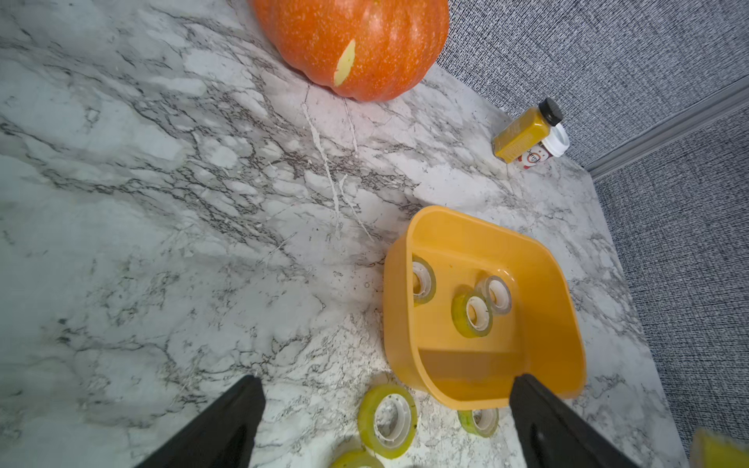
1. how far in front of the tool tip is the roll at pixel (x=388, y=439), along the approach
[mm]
53 millimeters along the approach axis.
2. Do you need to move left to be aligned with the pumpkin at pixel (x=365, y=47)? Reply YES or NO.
YES
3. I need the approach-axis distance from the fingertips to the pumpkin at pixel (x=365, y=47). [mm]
About 226 millimeters along the axis.
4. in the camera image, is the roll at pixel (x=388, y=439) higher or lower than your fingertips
In the camera image, the roll at pixel (x=388, y=439) appears lower than the fingertips.
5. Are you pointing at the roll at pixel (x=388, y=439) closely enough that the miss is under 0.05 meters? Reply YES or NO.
NO
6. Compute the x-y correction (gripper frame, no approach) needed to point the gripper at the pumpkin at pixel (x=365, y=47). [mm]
It's 15 millimeters to the left and 126 millimeters up in the gripper's frame.
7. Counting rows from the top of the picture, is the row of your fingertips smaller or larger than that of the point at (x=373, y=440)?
The row number is smaller for the fingertips.
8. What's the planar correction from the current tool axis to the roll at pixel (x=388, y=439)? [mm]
The in-plane displacement from the gripper axis to the roll at pixel (x=388, y=439) amounts to 5 millimeters to the right and 134 millimeters down.
